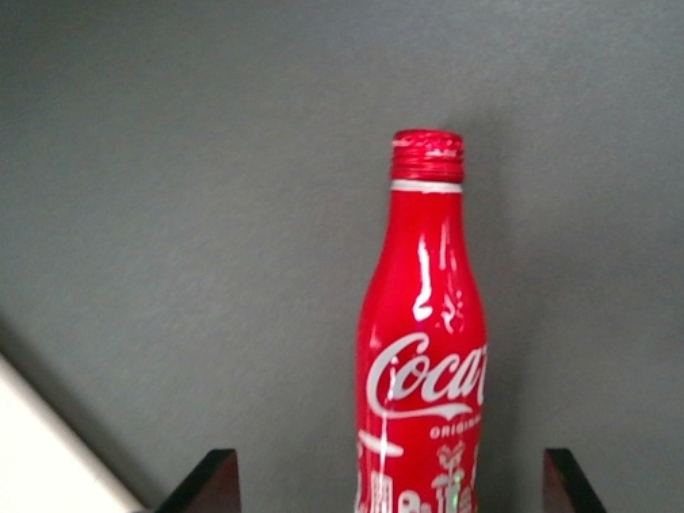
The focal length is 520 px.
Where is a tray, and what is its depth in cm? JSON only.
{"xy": [19, 462], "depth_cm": 25.9}
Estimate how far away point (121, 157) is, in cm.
23.5
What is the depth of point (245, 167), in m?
0.230
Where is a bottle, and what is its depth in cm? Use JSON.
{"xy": [424, 362], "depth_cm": 18.2}
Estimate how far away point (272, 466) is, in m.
0.250
